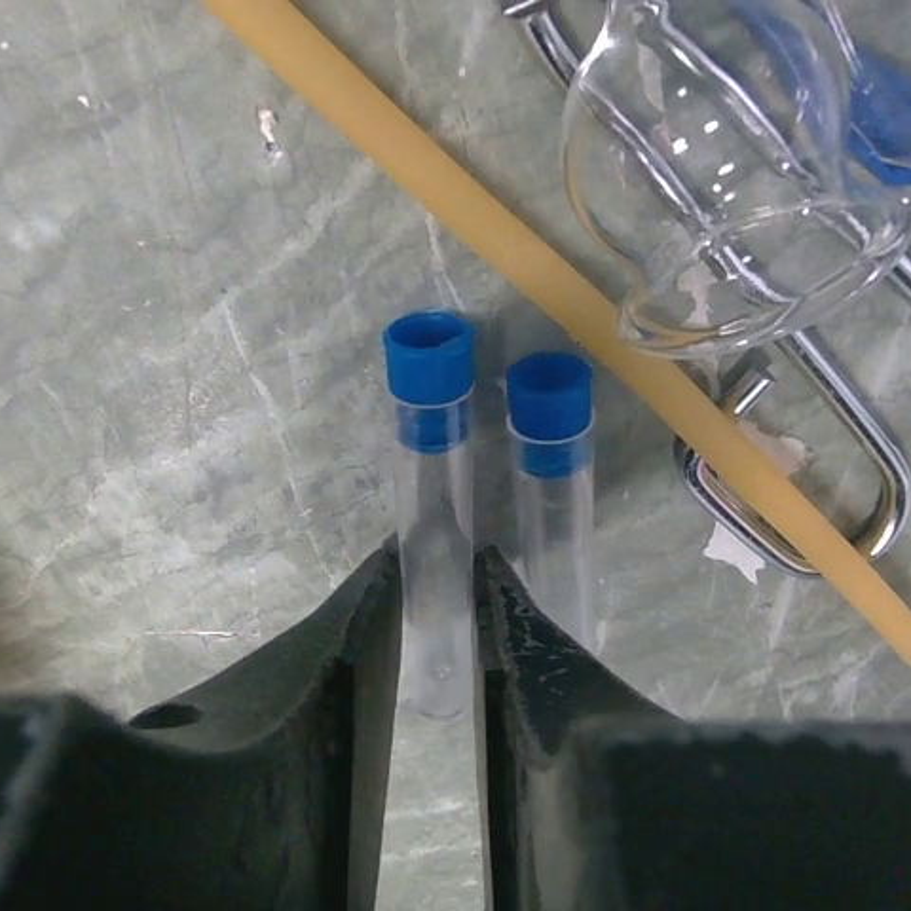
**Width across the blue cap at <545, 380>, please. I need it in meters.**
0.012 meters

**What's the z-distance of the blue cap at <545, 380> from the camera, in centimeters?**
12.3 centimeters

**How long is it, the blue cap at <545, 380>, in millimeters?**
20 millimeters

